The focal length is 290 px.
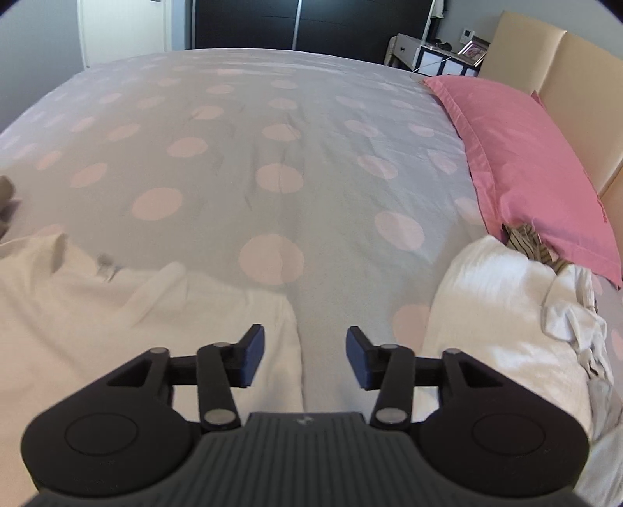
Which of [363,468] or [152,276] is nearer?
[363,468]

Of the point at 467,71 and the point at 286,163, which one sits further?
the point at 467,71

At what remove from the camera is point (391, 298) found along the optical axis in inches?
12.39

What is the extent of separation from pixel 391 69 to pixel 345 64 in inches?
9.34

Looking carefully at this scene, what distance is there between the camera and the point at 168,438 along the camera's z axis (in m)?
0.046

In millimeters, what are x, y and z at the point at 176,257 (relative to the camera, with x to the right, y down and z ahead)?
(-146, -5, 308)

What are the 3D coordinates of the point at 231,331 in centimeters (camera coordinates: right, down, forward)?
(-7.0, 6.6, 26.6)

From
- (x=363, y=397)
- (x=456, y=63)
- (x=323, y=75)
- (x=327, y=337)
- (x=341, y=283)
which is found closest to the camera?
(x=363, y=397)

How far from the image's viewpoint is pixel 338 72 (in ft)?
2.711

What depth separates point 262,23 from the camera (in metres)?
1.510

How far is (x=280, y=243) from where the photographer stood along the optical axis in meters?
0.341

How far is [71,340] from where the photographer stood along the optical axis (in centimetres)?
22.2

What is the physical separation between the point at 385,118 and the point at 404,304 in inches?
20.16

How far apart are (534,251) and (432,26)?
2112 millimetres

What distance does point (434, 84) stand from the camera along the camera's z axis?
798 mm

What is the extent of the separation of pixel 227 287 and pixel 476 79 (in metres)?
0.964

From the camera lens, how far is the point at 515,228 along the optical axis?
1.326 ft

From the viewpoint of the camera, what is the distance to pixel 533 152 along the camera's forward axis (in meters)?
0.463

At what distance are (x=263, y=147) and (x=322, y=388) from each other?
38.8 cm

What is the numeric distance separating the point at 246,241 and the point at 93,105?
0.685 meters

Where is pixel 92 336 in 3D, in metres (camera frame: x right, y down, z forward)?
(-0.216, 0.076, 0.231)

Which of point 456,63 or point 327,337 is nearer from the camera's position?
point 327,337

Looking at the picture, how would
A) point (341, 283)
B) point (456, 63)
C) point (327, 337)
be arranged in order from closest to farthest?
point (327, 337)
point (341, 283)
point (456, 63)
